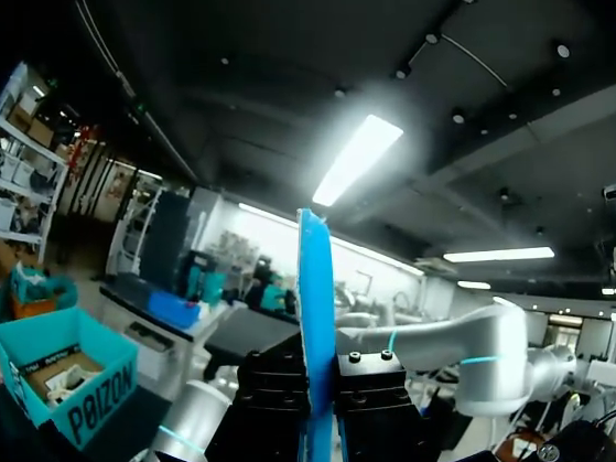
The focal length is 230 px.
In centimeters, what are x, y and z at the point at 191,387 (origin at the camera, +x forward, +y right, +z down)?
(30.1, -21.0, 26.5)

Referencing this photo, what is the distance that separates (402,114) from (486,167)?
125.7cm

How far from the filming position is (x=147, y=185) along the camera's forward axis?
3746 mm

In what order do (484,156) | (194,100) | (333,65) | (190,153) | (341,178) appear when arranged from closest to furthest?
(484,156) < (333,65) < (341,178) < (194,100) < (190,153)

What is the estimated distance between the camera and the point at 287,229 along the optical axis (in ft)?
17.547

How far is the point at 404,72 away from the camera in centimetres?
157.9

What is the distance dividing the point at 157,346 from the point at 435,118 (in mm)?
3175

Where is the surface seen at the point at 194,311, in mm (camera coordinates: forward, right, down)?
(1283, -723, 490)

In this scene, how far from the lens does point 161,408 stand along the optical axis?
1.383 feet

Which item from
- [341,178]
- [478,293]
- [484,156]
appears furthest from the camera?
[478,293]

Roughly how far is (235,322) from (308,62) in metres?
2.534

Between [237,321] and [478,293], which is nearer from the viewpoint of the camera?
[237,321]

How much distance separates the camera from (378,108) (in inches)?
85.71

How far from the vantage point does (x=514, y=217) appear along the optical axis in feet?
8.441

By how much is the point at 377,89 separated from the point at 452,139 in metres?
0.962

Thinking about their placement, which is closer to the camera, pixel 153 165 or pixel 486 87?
pixel 486 87

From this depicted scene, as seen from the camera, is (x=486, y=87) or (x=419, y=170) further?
(x=419, y=170)

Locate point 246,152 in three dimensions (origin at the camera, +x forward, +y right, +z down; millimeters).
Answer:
(4074, -1152, -1464)

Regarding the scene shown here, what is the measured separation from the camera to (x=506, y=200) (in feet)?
7.987

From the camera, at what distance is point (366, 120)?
1.523m

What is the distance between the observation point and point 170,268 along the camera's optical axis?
150.3cm

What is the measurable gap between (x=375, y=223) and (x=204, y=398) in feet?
16.574

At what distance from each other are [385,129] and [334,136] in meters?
1.478
